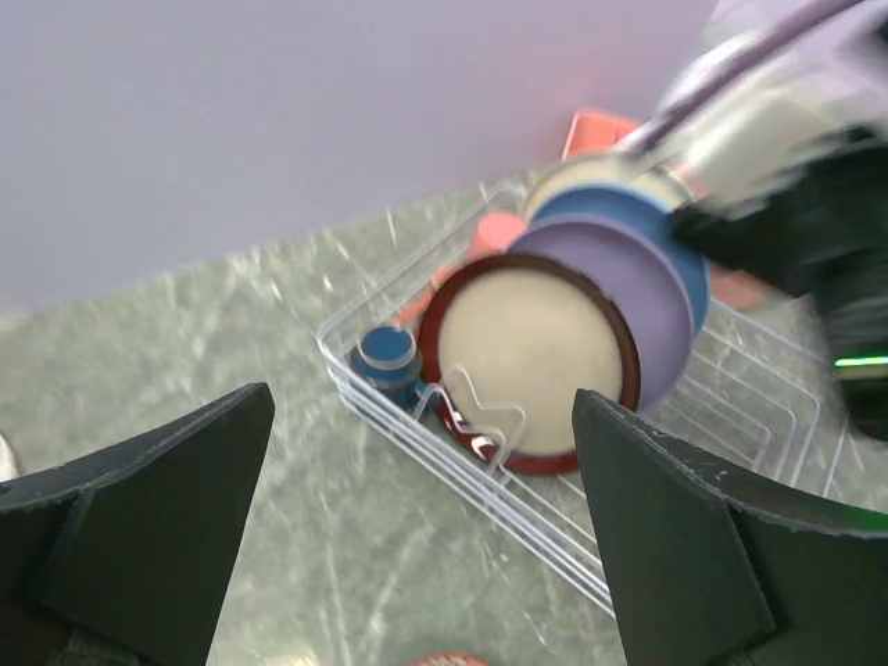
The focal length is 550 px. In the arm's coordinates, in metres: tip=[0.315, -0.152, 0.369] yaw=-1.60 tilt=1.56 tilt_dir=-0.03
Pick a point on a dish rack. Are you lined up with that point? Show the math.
Dish rack: at (486, 486)
Where the gripper would land, going straight down: (375, 638)
Offset right in the picture: about 0.091 m
Offset up in the picture: about 0.129 m
Picture right, in the arm's axes = (cos(yaw), sin(yaw)) = (cos(-1.60), sin(-1.60)) = (-0.029, -1.000)
Picture up, in the arm's axes = (-sin(yaw), cos(yaw)) = (1.000, -0.029)
Move = offset right * picture right + offset up * picture up = 0.091 * (-0.029, -1.000) + 0.129 * (1.000, -0.029) = (0.126, -0.095) m
New position = tip + move = (0.315, -0.152) + (0.126, -0.095) = (0.441, -0.247) m
Length of the move = sqrt(0.126^2 + (-0.095)^2) = 0.158 m
Lined up (within 0.02 m)? 0.158 >= 0.02, so no
